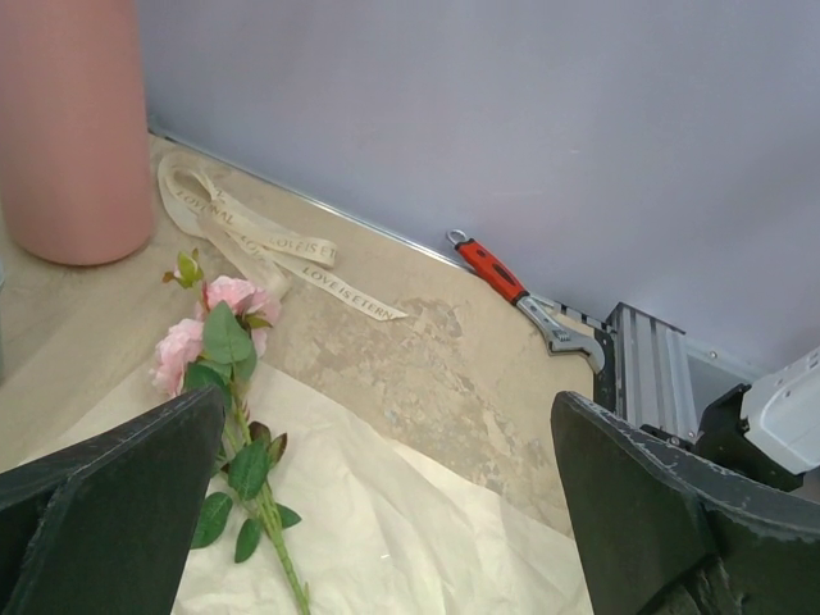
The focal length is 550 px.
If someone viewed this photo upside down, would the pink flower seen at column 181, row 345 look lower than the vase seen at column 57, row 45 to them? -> no
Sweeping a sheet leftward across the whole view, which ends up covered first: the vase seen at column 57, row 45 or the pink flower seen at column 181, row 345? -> the pink flower
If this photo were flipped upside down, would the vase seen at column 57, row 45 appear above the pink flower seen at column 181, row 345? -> no
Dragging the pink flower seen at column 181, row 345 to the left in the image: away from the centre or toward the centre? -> away from the centre
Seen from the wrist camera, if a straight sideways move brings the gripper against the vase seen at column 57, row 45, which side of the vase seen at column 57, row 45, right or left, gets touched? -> right
